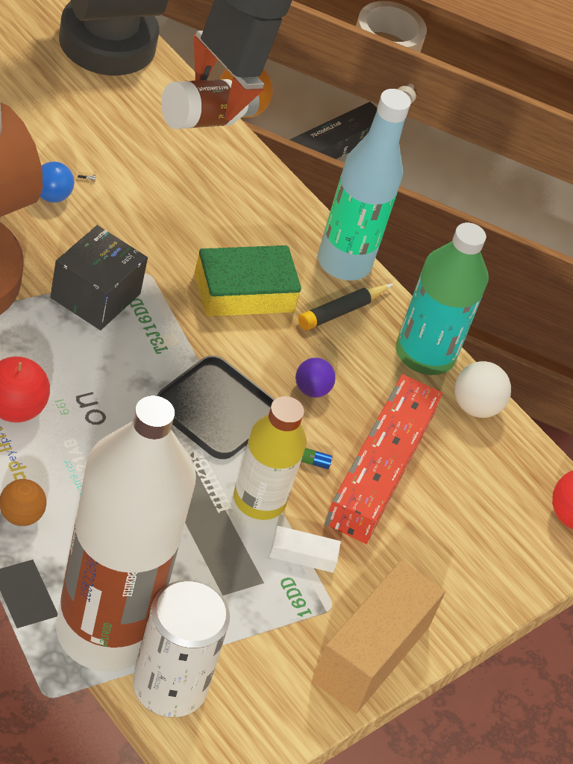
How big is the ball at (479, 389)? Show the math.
Real size ≈ 5.6 cm
Edges: (454, 389), (510, 389)
Apparent size = 510 - 454 = 56 px
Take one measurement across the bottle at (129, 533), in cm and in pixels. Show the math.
Real size ≈ 8.6 cm
Edges: (75, 519), (177, 546)
Apparent size = sqrt((177 - 75)^2 + (546 - 519)^2) = 106 px
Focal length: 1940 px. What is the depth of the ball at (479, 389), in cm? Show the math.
Distance = focal length * real size / apparent size = 1940 * 5.6 / 56 = 194.0 cm
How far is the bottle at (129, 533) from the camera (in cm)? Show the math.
Distance = focal length * real size / apparent size = 1940 * 8.6 / 106 = 157.4 cm
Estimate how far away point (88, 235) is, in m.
1.938
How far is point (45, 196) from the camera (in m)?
2.015
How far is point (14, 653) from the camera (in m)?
2.595
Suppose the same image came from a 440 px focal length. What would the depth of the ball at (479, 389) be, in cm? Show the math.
Distance = focal length * real size / apparent size = 440 * 5.6 / 56 = 44.0 cm
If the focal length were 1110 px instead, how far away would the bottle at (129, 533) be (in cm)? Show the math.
Distance = focal length * real size / apparent size = 1110 * 8.6 / 106 = 90.1 cm
